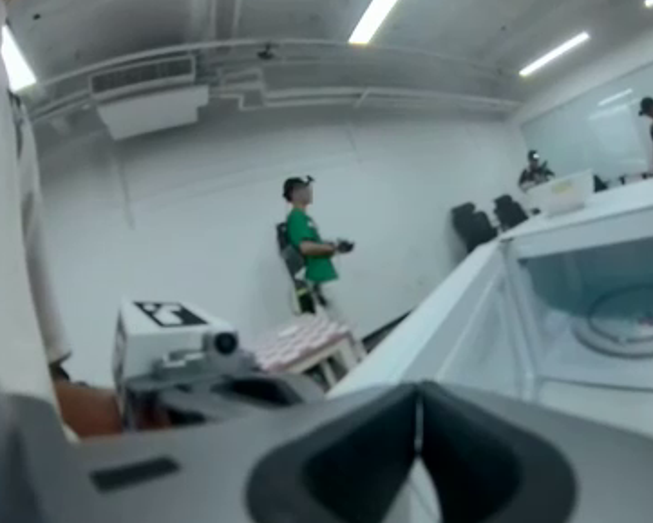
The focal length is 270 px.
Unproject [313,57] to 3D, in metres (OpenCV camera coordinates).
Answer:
(-0.289, -2.358, 2.827)

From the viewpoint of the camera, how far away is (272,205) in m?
3.011

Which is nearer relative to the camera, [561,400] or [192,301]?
[561,400]

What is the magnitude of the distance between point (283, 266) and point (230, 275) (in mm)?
529

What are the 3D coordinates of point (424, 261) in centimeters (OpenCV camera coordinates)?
(124.7, 0.4, 336.9)

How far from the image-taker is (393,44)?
3323mm

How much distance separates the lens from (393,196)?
11.096 feet

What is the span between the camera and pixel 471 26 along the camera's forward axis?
2931mm

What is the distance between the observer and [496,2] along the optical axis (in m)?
2.395

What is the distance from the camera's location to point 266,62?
262.9cm

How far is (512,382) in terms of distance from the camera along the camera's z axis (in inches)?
11.53

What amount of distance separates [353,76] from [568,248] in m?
3.852

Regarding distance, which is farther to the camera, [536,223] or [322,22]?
[322,22]

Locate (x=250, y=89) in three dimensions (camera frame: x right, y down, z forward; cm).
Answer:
(-83.7, -166.0, 253.1)

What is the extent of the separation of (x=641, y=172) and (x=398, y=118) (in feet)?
13.394

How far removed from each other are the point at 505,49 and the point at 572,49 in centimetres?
129.0

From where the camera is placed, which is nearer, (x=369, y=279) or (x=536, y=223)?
(x=536, y=223)

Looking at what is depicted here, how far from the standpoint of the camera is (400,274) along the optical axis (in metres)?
3.267

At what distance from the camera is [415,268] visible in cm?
331.9

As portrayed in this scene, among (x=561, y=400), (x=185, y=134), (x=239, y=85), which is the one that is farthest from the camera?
(x=185, y=134)

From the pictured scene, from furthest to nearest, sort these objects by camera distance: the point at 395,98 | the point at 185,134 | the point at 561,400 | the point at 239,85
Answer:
the point at 395,98
the point at 185,134
the point at 239,85
the point at 561,400

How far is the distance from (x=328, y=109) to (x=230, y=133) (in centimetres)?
125.1

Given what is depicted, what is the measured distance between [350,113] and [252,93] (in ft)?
4.203
